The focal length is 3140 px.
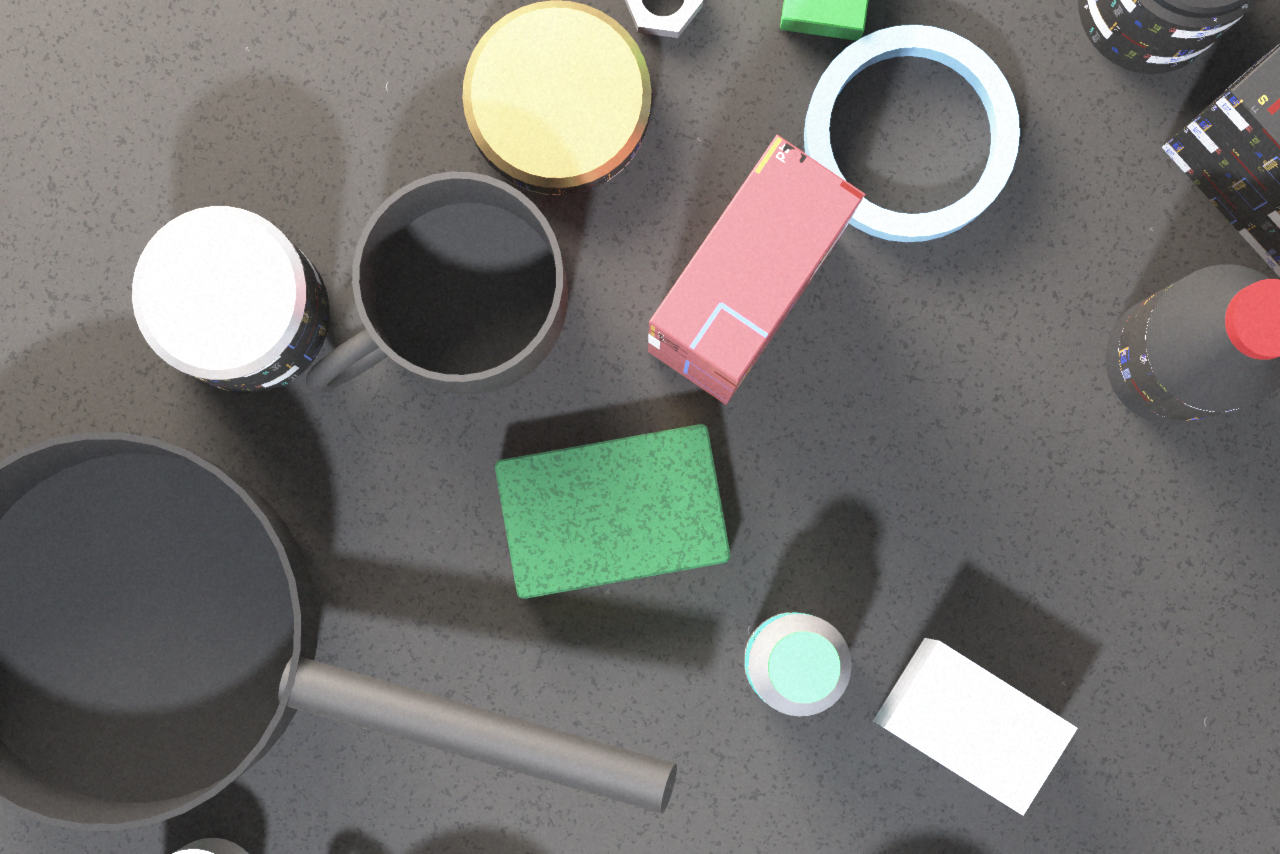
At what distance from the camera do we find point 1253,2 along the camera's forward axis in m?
1.318

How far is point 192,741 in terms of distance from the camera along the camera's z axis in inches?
56.19

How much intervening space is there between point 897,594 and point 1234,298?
27.3cm

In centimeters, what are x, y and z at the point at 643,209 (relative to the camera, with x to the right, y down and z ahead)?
(0.2, -10.0, 144.3)

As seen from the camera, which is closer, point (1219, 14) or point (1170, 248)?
point (1219, 14)

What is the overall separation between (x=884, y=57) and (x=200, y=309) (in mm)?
339

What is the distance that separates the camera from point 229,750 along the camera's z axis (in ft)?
4.682

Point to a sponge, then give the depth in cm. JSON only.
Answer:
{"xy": [612, 511], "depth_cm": 140.4}

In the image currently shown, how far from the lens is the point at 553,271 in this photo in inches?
56.60

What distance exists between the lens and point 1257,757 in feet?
4.695

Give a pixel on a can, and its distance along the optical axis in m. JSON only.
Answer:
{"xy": [557, 97], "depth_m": 1.410}

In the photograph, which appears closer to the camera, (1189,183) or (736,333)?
(736,333)

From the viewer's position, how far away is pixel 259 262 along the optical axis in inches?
52.42

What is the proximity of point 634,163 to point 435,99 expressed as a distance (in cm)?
9.6

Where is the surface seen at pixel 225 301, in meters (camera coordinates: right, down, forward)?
(-0.175, -0.053, 1.331)

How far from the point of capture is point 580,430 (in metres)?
1.438

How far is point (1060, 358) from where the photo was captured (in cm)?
144.0

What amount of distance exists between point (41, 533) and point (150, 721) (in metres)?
0.099
